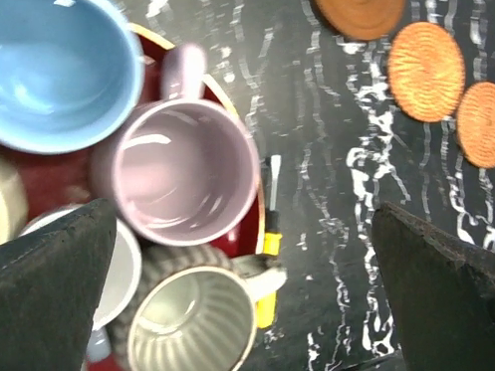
Is more or less of the light blue mug located at [41, 80] found on the photo's right half than on its left half? less
The arm nudges the light blue mug located at [41, 80] directly toward the mauve mug located at [176, 164]. In which image direction does the light blue mug located at [41, 80] move, left or right? right
Suppose the mauve mug located at [176, 164] was the goal and the gripper had been traveling to the left as the camera sees it. Has it stopped short or overshot? stopped short
